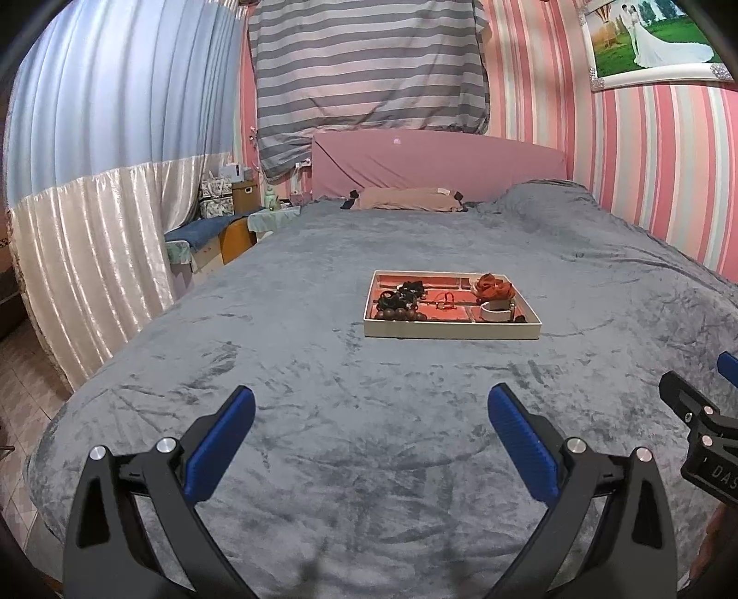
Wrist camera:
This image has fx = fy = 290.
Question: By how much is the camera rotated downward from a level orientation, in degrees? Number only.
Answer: 28

